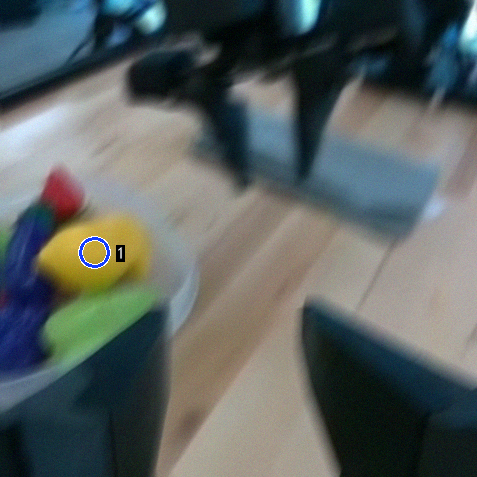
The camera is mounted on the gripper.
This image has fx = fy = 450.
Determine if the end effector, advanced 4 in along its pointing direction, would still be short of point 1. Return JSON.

{"value": true}

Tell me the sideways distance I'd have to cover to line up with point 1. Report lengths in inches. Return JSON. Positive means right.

{"right_in": -2.7}

